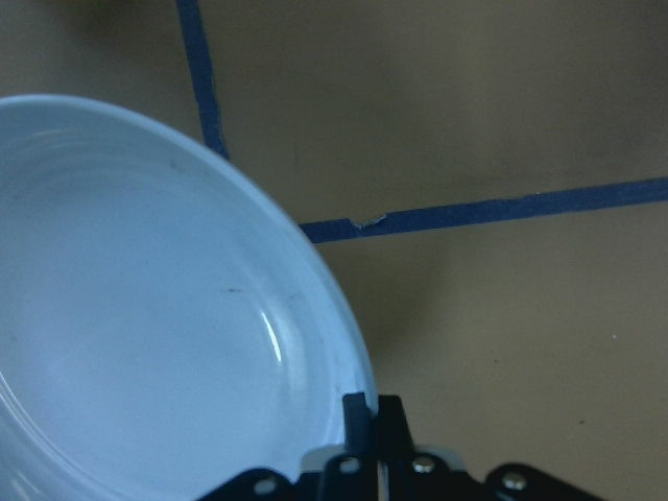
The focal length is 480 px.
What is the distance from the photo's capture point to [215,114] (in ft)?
0.693

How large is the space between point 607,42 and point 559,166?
50 mm

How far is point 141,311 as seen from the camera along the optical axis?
0.570ft

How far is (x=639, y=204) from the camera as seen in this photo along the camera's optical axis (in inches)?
8.01

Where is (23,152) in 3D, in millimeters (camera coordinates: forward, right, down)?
(152, -98, -31)

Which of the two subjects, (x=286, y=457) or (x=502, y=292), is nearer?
(x=286, y=457)

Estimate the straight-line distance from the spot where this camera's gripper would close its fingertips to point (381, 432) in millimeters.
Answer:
28

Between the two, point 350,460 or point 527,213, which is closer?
point 350,460

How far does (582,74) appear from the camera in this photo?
0.631 ft

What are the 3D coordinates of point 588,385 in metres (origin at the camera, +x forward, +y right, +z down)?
(0.228, 0.119, 0.063)

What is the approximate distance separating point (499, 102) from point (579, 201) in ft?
0.180

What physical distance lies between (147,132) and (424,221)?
12.0 centimetres

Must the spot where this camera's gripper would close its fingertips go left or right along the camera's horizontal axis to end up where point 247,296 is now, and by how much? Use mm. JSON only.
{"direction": "left", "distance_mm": 42}

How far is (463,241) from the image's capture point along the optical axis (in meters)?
0.215

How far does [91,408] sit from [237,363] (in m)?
0.062

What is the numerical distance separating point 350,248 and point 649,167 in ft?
0.425

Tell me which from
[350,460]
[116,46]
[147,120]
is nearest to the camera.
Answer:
[350,460]

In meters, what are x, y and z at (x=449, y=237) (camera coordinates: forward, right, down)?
(0.215, 0.051, -0.007)

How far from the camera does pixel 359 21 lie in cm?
19.5

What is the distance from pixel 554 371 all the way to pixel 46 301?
0.712 feet

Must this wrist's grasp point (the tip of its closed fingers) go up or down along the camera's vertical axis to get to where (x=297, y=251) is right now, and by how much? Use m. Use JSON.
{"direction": "up", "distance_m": 0.058}

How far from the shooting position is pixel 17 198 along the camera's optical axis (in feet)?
0.520

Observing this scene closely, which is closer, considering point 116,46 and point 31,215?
point 31,215

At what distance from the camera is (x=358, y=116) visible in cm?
20.5

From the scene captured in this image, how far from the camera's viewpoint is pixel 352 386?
15.9cm

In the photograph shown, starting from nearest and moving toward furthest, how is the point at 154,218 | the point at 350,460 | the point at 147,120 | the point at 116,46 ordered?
the point at 350,460
the point at 147,120
the point at 154,218
the point at 116,46

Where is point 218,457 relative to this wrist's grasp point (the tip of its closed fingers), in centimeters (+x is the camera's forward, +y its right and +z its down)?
(2.8, -5.8, 2.2)
